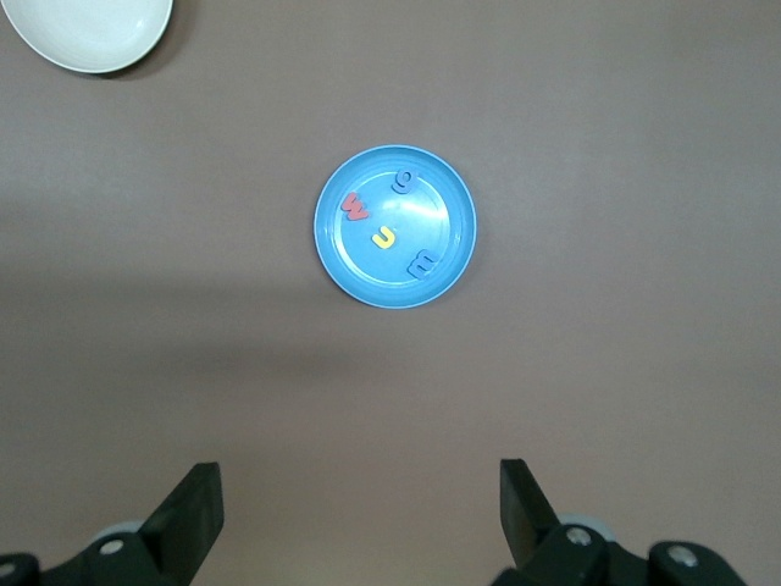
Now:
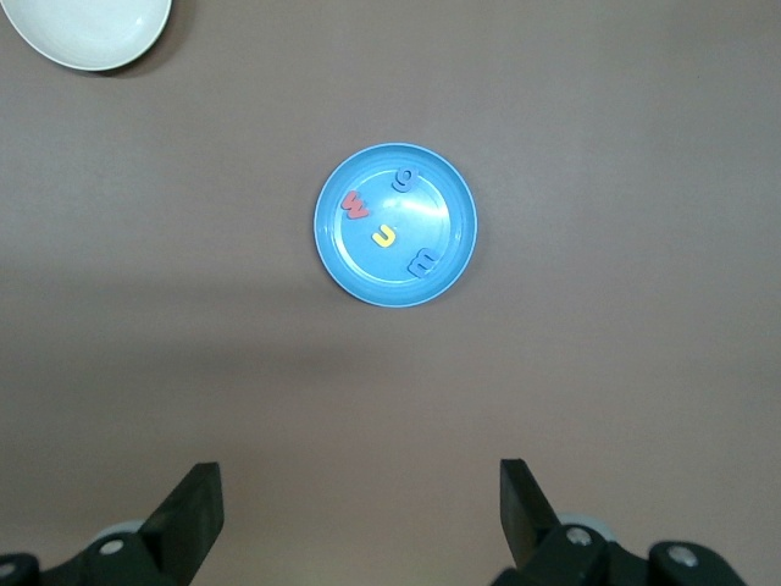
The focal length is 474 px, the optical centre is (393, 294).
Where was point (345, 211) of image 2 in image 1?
[345, 213]
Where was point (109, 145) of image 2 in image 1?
[109, 147]
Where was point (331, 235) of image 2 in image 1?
[331, 236]
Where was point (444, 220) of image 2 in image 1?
[444, 221]
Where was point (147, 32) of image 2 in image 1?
[147, 34]
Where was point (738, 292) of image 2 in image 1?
[737, 293]
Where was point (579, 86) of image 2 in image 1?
[577, 88]
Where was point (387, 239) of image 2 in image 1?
[387, 241]
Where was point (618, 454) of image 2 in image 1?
[617, 455]
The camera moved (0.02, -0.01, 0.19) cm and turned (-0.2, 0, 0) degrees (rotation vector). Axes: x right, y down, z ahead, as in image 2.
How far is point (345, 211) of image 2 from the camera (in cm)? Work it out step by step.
In image 1: (345, 213)
Lens distortion: small
Without the rotation = (345, 213) rotated by (0.2, 0, 0) degrees = (345, 211)
Disparity in x = 345 - 345 = 0 px, too small to triangulate
Depth by eye ≈ 58.4 cm
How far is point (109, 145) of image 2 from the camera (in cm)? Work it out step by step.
In image 1: (109, 147)
Lens distortion: small
Without the rotation = (109, 147) rotated by (0.2, 0, 0) degrees = (109, 145)
Disparity in x = 109 - 109 = 0 px, too small to triangulate
Depth by eye ≈ 57.7 cm
